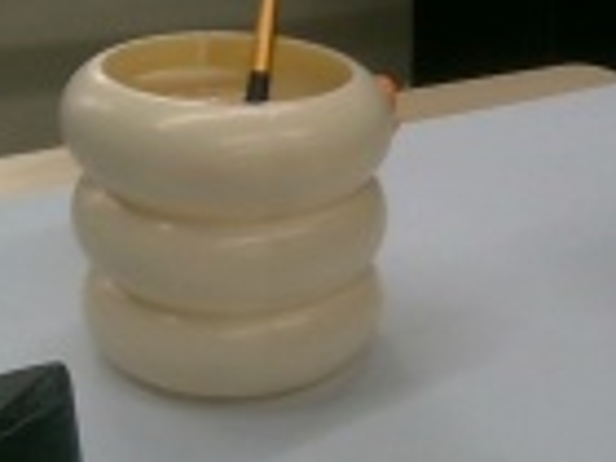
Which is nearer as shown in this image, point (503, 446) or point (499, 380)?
point (503, 446)

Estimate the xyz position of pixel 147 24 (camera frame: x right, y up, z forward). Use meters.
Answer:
(-0.260, 0.341, 1.701)

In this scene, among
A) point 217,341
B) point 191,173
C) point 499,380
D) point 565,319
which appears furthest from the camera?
point 565,319

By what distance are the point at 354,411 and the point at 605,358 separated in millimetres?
101

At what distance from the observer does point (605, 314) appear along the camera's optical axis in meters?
0.372

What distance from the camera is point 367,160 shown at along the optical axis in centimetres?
29.8

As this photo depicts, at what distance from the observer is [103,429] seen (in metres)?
0.304

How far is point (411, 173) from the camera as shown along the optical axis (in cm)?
50.1

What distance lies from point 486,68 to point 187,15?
1.737ft

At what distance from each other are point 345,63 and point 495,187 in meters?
0.186

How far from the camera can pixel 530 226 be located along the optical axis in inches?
17.53

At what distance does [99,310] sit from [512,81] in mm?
479

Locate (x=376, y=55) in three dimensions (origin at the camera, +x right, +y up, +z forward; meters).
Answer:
(0.149, 0.361, 2.029)

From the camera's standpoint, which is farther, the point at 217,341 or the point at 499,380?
the point at 499,380

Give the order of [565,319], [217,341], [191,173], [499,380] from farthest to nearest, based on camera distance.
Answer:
1. [565,319]
2. [499,380]
3. [217,341]
4. [191,173]

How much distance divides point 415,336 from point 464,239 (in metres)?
0.089

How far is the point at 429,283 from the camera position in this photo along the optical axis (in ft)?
1.288

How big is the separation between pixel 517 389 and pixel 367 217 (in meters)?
0.080

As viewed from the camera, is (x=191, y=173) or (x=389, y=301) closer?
(x=191, y=173)

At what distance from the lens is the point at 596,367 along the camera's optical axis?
33.7 centimetres

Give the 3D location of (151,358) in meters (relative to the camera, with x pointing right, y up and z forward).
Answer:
(-0.048, -0.041, 0.309)

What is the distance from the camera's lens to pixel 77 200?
31.4 centimetres

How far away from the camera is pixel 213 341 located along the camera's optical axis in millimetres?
302
